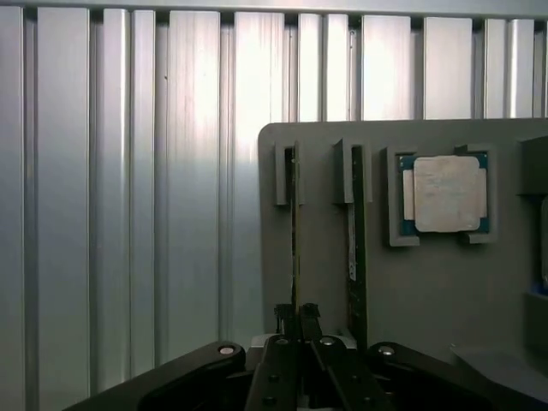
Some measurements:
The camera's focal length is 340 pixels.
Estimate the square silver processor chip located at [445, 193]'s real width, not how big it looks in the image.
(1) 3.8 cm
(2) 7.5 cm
(1) 3.8 cm

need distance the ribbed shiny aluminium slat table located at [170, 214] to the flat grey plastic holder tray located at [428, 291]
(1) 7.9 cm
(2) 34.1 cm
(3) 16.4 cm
(3) 16.4 cm

